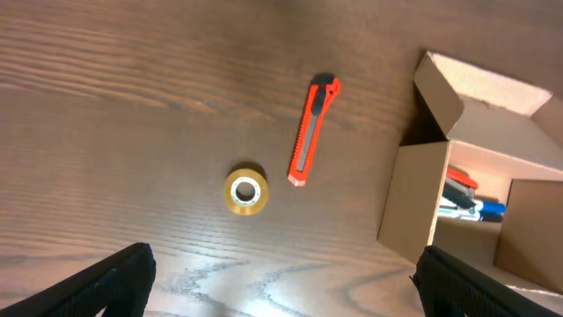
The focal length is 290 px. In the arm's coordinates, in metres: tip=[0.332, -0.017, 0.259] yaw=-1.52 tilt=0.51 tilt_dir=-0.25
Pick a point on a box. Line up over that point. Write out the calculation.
Box: pixel (497, 114)
Where the gripper would land: (246, 191)
Offset right in the picture ≈ 0.340 m
Offset up in the picture ≈ 0.107 m
Picture right, in the arm's axes = (cos(yaw), sin(yaw)) = (cos(-1.52), sin(-1.52)) = (0.051, -0.999)
Picture up, in the arm's axes = (-sin(yaw), cos(yaw)) = (0.999, 0.051)
Move = offset right · picture right + offset up · picture up = 0.340 · (0.051, -0.999) + 0.107 · (0.999, 0.051) = (0.124, -0.334) m
Target = tip + move = (0.332, -0.017) + (0.124, -0.334) = (0.456, -0.351) m
Length of the move = √(0.124² + (-0.334)²) = 0.356 m
Lined up before the move (within 0.02 m)? 0.356 ≥ 0.02, so no
